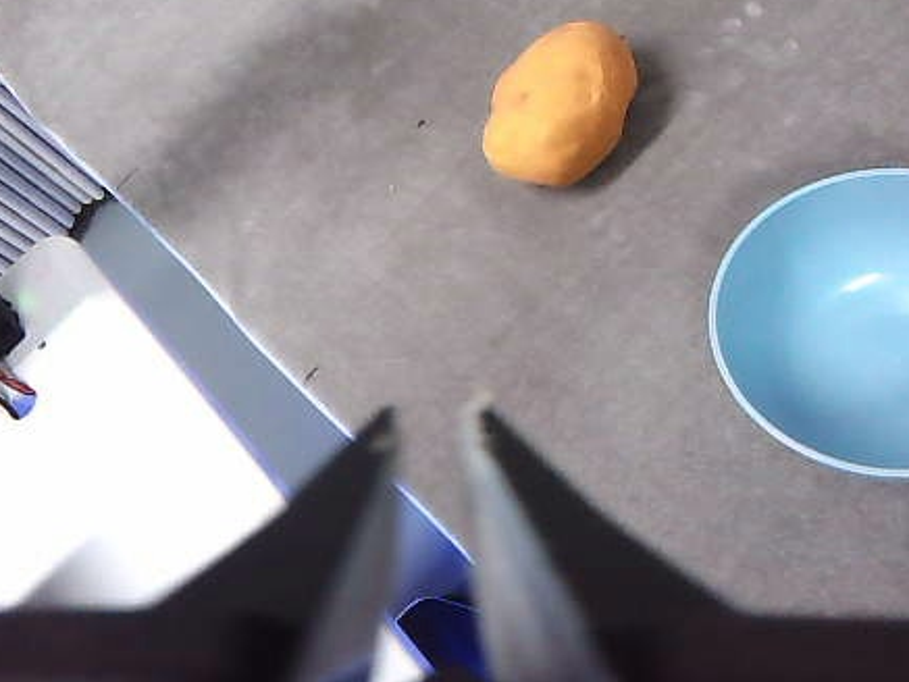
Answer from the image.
* **lateral correction for the potato:** right: 0.063 meters
* **lateral correction for the blue bowl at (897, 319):** right: 0.190 meters
* **the potato approach-axis distance ahead of gripper:** 0.326 meters
* **remaining end effector advance to the blue bowl:** 0.233 meters
